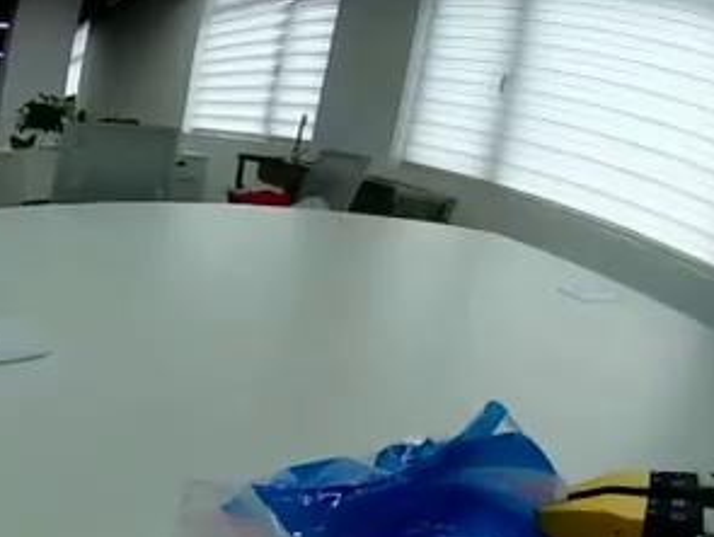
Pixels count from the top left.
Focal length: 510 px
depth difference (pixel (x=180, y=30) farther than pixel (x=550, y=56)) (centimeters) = 243
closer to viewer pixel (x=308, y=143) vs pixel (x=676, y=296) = pixel (x=676, y=296)
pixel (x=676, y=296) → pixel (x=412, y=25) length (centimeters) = 192
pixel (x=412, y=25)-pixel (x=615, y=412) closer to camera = pixel (x=615, y=412)
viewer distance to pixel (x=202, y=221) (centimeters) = 79
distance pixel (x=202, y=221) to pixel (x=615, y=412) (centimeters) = 64
